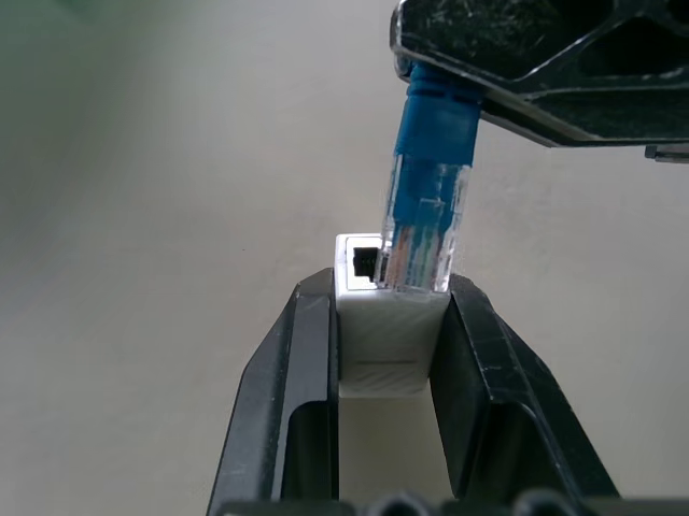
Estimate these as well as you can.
Of the pair pixel (144, 471) and pixel (420, 86), the one farther out is pixel (144, 471).
In this image, pixel (120, 356) is behind pixel (454, 153) by roughly three centimetres.
Looking through the camera, the small white coupler seen at (388, 324) is about eight centimetres away.
The camera's distance to pixel (388, 285) comes out to seven centimetres.
The picture puts pixel (327, 368) at a depth of six centimetres.
